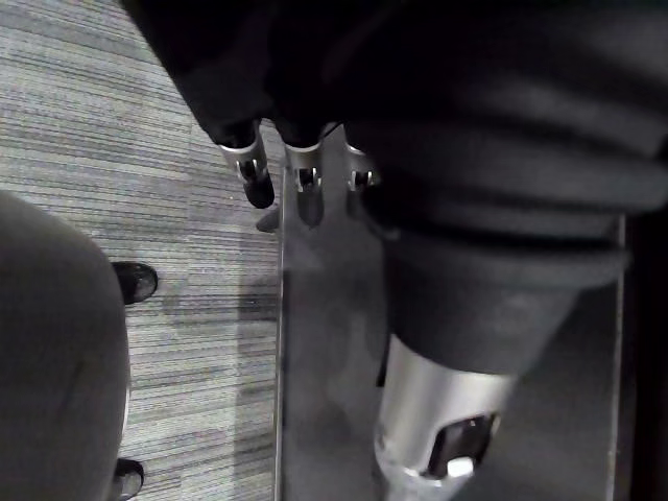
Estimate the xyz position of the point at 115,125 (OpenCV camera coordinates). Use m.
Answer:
(-0.349, -0.210, 0.485)

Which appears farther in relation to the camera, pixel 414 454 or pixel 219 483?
pixel 219 483

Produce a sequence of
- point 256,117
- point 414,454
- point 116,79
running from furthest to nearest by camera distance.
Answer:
point 116,79, point 256,117, point 414,454

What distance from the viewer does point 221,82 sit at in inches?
3.42

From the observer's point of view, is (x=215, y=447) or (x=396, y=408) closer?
(x=396, y=408)

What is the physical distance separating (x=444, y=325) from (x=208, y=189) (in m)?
0.561

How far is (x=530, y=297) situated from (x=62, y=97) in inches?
25.28

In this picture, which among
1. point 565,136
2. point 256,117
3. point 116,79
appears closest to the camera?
point 565,136

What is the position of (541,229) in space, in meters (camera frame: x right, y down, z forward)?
(0.039, -0.007, 0.063)

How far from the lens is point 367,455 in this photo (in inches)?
10.51

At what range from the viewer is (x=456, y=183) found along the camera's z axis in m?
0.064

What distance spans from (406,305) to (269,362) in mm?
604

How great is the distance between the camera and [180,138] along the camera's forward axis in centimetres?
52.5

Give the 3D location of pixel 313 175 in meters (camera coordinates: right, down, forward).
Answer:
(-0.015, -0.044, 0.162)

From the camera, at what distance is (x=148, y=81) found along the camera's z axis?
50.2cm

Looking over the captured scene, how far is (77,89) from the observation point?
46.3 cm

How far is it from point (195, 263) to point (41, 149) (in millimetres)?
259

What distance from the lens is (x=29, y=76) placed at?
1.433 ft

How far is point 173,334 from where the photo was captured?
53.8 centimetres

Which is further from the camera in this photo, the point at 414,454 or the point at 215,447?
the point at 215,447

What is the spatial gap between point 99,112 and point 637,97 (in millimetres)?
627

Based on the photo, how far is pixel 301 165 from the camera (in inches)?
6.14

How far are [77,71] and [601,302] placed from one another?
0.665 metres
